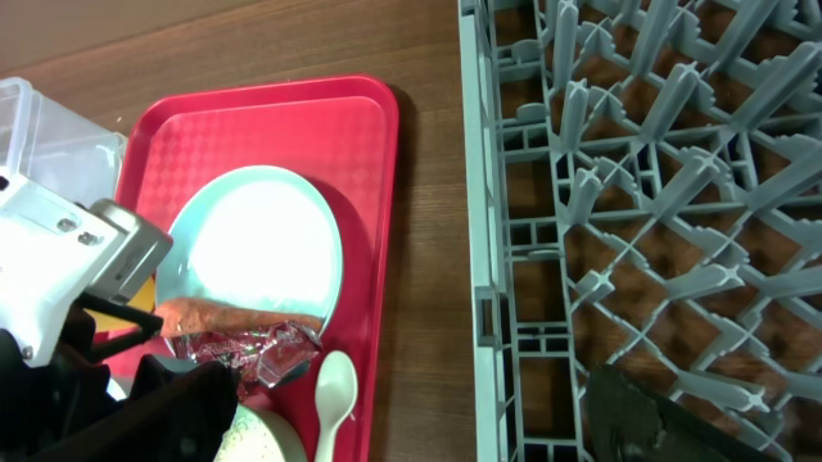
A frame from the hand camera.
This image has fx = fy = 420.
Input: Seen through the front of a slide of this image, which side holds the dishwasher rack at [543, 134], left or right?
Output: right
Input: Which way does the dishwasher rack at [543, 134] travel if it's shoved outward, away from the photo's middle, right or left?
Output: right
